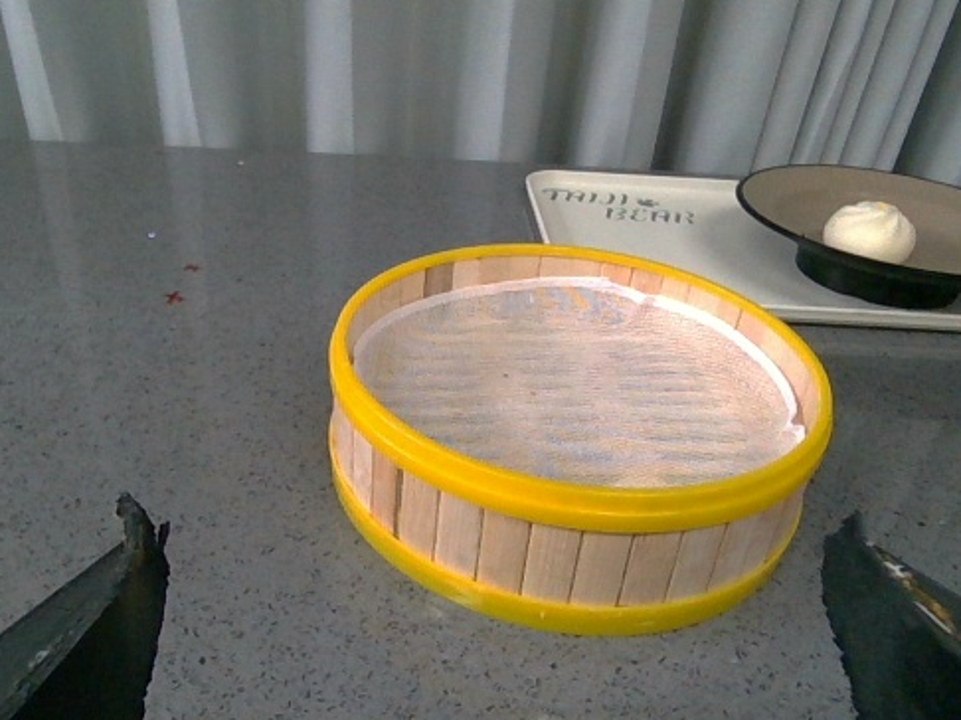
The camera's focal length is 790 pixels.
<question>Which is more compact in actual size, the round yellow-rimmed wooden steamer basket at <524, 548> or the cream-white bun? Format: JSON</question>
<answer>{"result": "cream-white bun"}</answer>
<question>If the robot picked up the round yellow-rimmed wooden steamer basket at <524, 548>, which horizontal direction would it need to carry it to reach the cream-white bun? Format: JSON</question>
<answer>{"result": "right"}</answer>
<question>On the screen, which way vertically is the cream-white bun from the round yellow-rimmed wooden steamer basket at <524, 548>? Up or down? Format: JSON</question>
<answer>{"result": "up"}</answer>
